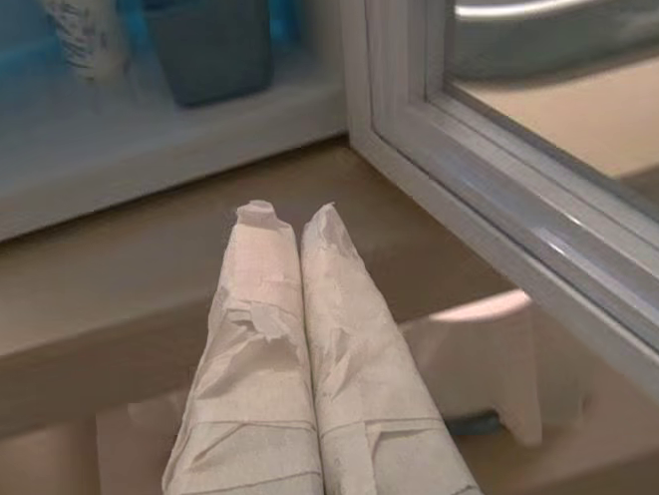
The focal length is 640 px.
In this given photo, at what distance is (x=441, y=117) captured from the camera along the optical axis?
39.6cm

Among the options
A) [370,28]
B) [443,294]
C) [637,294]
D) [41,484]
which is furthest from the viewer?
[41,484]

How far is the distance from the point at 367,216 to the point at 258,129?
10.0 cm

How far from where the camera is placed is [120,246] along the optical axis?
1.464ft

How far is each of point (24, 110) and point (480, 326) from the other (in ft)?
1.61

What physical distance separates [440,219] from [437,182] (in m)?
0.02

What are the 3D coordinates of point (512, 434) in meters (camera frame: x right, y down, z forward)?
(0.232, 0.241, 0.858)

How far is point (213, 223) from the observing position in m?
0.46

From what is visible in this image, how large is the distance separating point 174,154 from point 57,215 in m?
0.10

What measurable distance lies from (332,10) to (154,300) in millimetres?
218

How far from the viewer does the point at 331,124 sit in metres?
0.49

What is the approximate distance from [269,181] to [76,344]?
183mm

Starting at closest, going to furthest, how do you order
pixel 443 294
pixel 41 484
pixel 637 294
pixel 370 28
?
pixel 637 294
pixel 370 28
pixel 443 294
pixel 41 484

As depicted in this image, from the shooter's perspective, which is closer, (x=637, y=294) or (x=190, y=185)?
(x=637, y=294)

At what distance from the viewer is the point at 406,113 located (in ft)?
1.33

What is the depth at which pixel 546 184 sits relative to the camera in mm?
350

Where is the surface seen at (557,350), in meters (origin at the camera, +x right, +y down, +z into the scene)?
(0.252, 0.117, 0.761)

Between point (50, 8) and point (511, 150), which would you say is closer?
point (511, 150)

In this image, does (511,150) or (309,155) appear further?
(309,155)

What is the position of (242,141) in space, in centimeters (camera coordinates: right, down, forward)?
(-6.4, -7.6, 46.8)

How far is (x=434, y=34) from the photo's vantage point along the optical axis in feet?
1.25

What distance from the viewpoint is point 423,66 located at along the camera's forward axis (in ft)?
1.28

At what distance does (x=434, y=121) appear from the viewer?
393 mm
